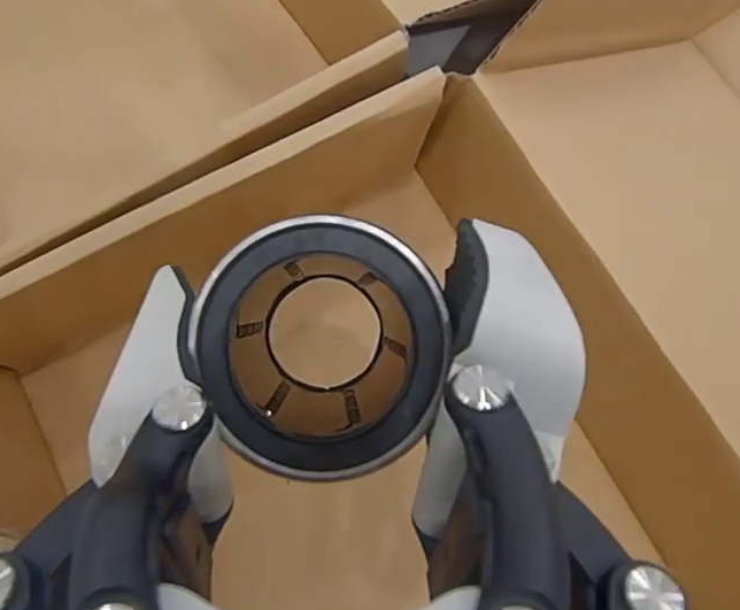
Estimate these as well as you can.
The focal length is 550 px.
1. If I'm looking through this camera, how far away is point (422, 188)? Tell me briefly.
I'd say 26.7 centimetres.
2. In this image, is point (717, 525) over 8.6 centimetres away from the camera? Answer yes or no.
yes
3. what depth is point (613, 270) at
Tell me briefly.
Point (613, 270) sits about 19.6 centimetres away.
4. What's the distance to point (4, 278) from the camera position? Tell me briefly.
Its depth is about 17.8 centimetres.
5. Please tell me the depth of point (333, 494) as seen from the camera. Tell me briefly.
23.4 centimetres from the camera.
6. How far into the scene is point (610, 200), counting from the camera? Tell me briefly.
Roughly 21.2 centimetres.
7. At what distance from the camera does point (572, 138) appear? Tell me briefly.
Point (572, 138) sits about 21.8 centimetres away.
